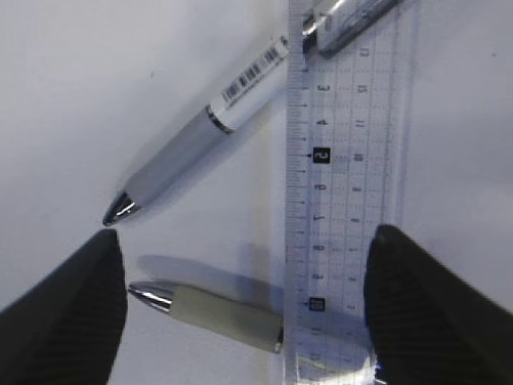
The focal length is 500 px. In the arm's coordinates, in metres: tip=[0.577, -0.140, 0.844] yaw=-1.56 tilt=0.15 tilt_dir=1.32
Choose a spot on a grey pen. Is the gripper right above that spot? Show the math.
Grey pen: at (204, 131)
Going straight down, the gripper lands at: (259, 161)
Error right in the image ≈ -0.016 m
Error up in the image ≈ 0.013 m
Image right, in the arm's axes = (cos(yaw), sin(yaw)) = (cos(-1.56), sin(-1.56)) = (0.011, -1.000)
Image up, in the arm's axes = (-sin(yaw), cos(yaw)) = (1.000, 0.011)
Move = error right · image right + error up · image up = -0.016 · (0.011, -1.000) + 0.013 · (1.000, 0.011) = (0.013, 0.016) m
New position = tip + move = (0.577, -0.140) + (0.013, 0.016) = (0.590, -0.124) m
Length of the move = √(0.013² + 0.016²) = 0.021 m
Lined up (within 0.02 m)? 0.021 ≥ 0.02, so no
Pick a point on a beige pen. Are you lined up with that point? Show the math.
Beige pen: at (224, 313)
Going straight down, the gripper lands at: (259, 161)
Error right in the image ≈ -0.010 m
Error up in the image ≈ -0.053 m
Image right, in the arm's axes = (cos(yaw), sin(yaw)) = (cos(-1.56), sin(-1.56)) = (0.011, -1.000)
Image up, in the arm's axes = (-sin(yaw), cos(yaw)) = (1.000, 0.011)
Move = error right · image right + error up · image up = -0.010 · (0.011, -1.000) + (-0.053) · (1.000, 0.011) = (-0.053, 0.009) m
New position = tip + move = (0.577, -0.140) + (-0.053, 0.009) = (0.524, -0.131) m
Length of the move = √((-0.053)² + 0.009²) = 0.054 m
Lined up (within 0.02 m)? 0.054 ≥ 0.02, so no
